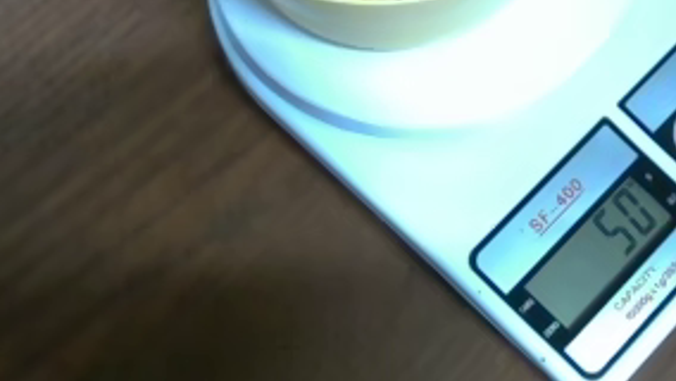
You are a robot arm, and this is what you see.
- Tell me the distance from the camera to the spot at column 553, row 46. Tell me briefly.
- 9.9 in from the camera.
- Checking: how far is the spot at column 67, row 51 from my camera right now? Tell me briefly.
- The depth is 12.0 in.
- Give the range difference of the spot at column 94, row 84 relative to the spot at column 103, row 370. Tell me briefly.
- About 1.7 in.
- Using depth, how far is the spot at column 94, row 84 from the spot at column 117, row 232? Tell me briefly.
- It comes to 2.3 in.
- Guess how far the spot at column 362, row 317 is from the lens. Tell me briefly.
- It's about 10.0 in away.
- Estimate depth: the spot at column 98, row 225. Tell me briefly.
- That's 10.9 in.
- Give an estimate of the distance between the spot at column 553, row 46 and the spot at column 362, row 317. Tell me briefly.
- I'd say 4.3 in.
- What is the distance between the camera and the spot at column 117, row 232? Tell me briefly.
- 10.8 in.
